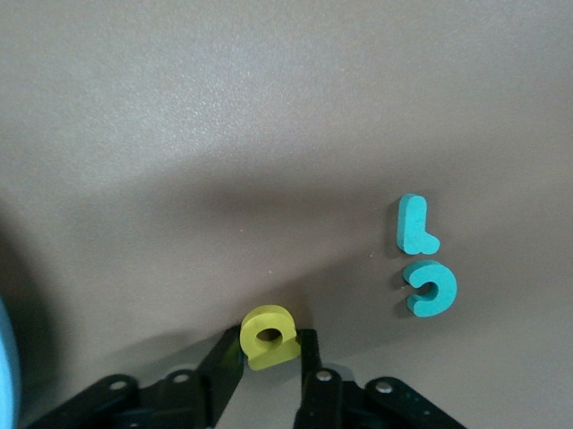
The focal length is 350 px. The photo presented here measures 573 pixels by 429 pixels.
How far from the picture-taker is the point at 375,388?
0.109 m

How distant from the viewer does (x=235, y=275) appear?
14.8cm

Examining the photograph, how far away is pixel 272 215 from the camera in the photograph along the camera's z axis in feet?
0.478

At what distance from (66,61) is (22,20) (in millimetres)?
18

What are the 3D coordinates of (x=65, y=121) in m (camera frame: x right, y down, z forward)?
(-0.084, -0.036, 0.130)

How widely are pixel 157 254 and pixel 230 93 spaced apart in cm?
7.1

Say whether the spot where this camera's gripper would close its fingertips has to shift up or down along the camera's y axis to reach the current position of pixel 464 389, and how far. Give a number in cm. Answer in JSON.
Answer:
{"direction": "down", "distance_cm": 2.3}

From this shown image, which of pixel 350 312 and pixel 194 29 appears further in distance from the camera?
pixel 350 312

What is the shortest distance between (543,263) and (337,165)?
11.3cm

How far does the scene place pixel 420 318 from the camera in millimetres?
162

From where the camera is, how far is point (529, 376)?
0.175 meters

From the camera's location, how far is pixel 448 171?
152mm

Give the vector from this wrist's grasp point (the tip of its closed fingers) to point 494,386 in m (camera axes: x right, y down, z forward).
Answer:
(0.114, 0.023, 0.009)

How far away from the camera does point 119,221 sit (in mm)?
138

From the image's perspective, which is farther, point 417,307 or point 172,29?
point 417,307

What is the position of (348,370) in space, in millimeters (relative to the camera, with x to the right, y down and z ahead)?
(28, 72, 163)

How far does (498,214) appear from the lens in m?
0.158

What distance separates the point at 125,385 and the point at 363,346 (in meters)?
0.101

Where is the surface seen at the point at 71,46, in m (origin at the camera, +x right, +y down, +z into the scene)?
(-0.080, -0.063, 0.126)

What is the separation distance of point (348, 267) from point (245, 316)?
1.97 inches

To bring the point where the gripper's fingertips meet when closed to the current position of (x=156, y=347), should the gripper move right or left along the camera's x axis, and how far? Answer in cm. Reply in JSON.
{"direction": "left", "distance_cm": 4.7}

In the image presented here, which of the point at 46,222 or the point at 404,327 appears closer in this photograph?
the point at 46,222

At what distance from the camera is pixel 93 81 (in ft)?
0.422

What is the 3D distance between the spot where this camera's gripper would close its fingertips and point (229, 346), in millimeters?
27

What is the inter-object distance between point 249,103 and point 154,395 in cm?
11.0
